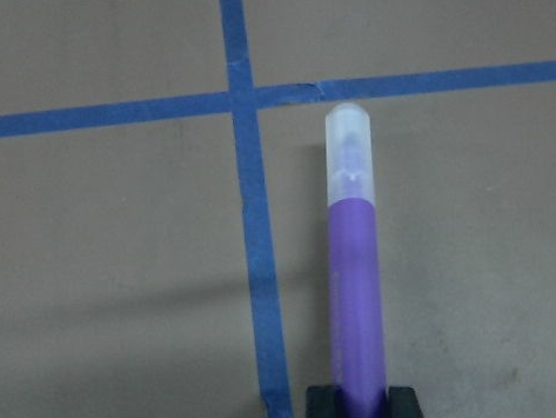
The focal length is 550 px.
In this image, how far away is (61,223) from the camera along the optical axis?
0.644ft

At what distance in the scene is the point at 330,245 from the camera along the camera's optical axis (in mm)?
166

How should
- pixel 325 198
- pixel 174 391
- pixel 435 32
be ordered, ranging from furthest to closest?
pixel 435 32
pixel 325 198
pixel 174 391

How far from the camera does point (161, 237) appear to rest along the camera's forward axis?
19.4 centimetres

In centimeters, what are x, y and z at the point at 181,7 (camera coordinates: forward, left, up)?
(22.4, 3.8, 8.0)

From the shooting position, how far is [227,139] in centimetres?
20.5

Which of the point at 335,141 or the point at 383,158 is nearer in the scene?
the point at 335,141

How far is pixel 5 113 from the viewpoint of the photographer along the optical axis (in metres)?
0.210

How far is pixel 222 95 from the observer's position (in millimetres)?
211

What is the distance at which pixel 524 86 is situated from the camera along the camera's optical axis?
209 millimetres

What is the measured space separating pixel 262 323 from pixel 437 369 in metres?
0.060

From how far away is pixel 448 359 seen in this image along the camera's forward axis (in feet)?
0.578

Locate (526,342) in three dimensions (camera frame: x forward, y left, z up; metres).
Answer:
(0.177, -0.083, -0.045)

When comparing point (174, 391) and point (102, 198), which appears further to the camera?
point (102, 198)

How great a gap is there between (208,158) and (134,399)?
0.280ft

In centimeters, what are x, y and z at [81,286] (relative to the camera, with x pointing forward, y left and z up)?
(18.9, 6.5, -2.6)

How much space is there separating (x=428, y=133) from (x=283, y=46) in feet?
0.216

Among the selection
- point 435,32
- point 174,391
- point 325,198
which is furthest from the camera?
point 435,32

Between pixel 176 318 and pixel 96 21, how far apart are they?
0.122 meters

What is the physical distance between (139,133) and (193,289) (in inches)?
2.44

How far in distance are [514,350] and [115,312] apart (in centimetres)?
13.3

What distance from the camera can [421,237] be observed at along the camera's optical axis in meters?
0.191

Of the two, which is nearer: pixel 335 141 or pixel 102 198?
pixel 335 141
